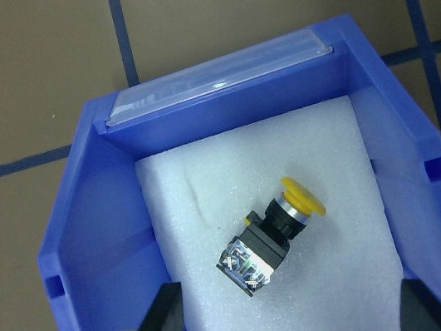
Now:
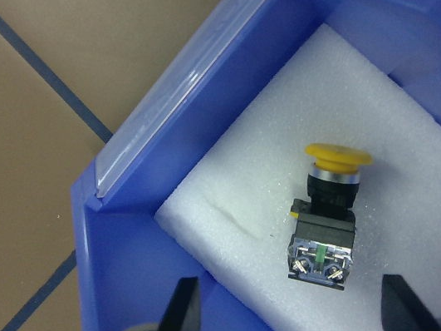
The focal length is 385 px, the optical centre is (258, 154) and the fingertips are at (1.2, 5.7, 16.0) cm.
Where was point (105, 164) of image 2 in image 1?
[124, 101]
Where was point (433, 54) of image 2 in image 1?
[405, 167]
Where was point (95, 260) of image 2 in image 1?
[81, 171]
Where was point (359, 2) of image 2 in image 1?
[378, 99]
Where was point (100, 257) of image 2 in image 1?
[85, 170]
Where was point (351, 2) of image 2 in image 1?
[373, 95]
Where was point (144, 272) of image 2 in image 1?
[108, 200]
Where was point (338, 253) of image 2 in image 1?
[262, 268]
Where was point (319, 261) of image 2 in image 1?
[245, 266]
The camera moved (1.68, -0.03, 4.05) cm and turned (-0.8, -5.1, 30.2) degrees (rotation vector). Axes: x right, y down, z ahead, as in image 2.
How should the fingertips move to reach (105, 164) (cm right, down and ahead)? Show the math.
Match in image 1: (124, 101)
Lens distortion: small
Without the rotation = (124, 101) rotated by (0.8, 5.1, -30.2) degrees = (150, 161)
Shift in x = 150 − 105 = 45 px
Pixels from centre = 150 − 258 = -108 px
Depth = (focal length × move right − pixels from centre × move ahead) / shift = (385 × 1.68 − (-108) × 4.05) / 45 = (646.8 − (-437.4)) / 45 = 1084.2 / 45 = 24.1 cm
Right of the camera = (x − centre x) × depth / focal length = (105 − 258) × 24.1 / 385 = -9.6 cm
Down from the camera = (y − centre y) × depth / focal length = (164 − 154) × 24.1 / 385 = 0.6 cm
Offset = (right, down, depth) − fingertips = (-9.6, 0.6, 24.1) − (1.2, 5.7, 16.0) = (-10.8, -5.1, 8.1) cm
Between the fingers? no
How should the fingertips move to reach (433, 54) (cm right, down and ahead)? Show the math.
Match in image 1: (405, 167)
Lens distortion: small
Without the rotation = (405, 167) rotated by (0.8, 5.1, -30.2) degrees = (429, 75)
Shift in y = 75 − 54 = 21 px
Pixels from centre = 75 − 154 = -79 px
Depth = (focal length × move down − pixels from centre × move ahead) / shift = (385 × (-0.03) − (-79) × 4.05) / 21 = (-11.55 − (-319.95)) / 21 = 308.4 / 21 = 14.7 cm
Right of the camera = (x − centre x) × depth / focal length = (433 − 258) × 14.7 / 385 = 6.7 cm
Down from the camera = (y − centre y) × depth / focal length = (54 − 154) × 14.7 / 385 = -3.8 cm
Offset = (right, down, depth) − fingertips = (6.7, -3.8, 14.7) − (1.2, 5.7, 16.0) = (5.5, -9.5, -1.3) cm
Between the fingers? no
